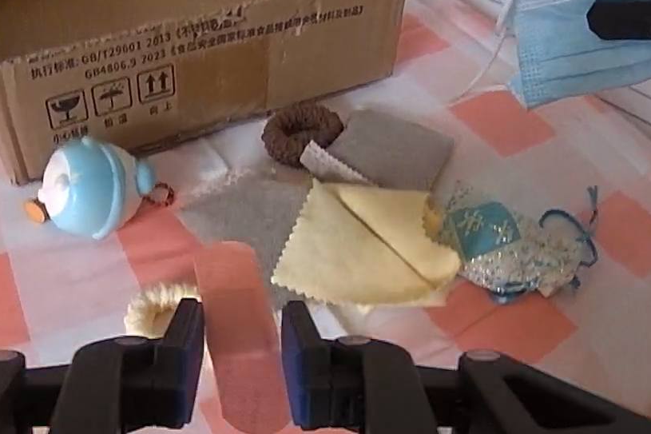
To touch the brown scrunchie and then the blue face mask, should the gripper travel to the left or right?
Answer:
Right.
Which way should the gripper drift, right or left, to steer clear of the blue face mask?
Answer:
Left.
